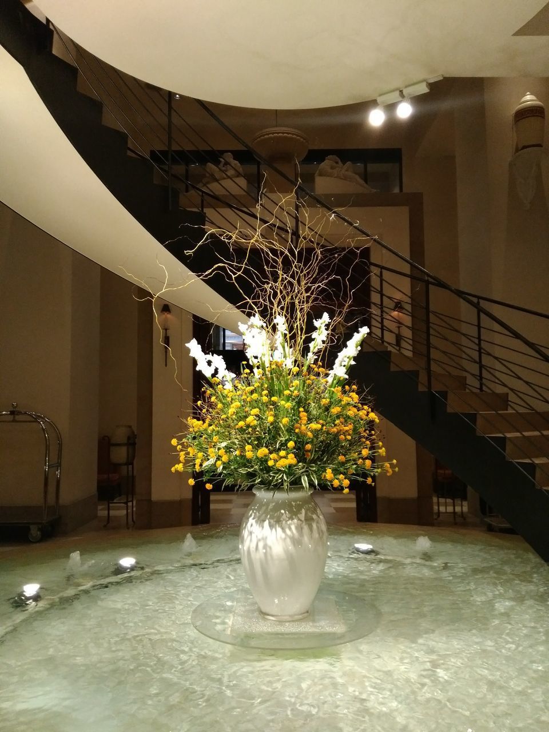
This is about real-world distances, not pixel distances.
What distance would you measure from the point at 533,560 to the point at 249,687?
7.15 ft

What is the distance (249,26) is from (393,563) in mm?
3343

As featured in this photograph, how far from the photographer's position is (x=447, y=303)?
9172 millimetres

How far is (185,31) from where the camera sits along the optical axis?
12.1 ft

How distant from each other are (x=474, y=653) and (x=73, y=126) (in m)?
3.03

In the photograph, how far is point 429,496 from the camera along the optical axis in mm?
6523

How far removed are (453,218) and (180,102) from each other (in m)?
4.43

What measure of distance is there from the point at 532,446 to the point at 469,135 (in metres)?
4.53

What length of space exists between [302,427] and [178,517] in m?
4.62

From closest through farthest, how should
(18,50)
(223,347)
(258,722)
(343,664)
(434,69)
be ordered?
1. (258,722)
2. (343,664)
3. (18,50)
4. (434,69)
5. (223,347)

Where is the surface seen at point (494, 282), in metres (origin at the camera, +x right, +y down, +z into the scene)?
(2.27, -0.87, 6.17)

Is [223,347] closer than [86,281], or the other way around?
[86,281]

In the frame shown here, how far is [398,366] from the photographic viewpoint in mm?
4250

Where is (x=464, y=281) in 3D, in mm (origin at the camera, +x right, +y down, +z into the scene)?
(2213, -989, 6953)

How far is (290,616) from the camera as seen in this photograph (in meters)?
2.44

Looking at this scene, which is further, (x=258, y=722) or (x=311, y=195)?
(x=311, y=195)

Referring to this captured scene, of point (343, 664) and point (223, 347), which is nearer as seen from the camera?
point (343, 664)

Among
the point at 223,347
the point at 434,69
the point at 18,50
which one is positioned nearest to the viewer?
the point at 18,50

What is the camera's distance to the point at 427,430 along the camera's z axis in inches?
153

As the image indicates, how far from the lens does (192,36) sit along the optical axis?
3748 mm

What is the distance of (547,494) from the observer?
3.19m

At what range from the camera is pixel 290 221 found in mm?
6770

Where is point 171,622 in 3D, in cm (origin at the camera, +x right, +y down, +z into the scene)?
(-45, 111, 259)
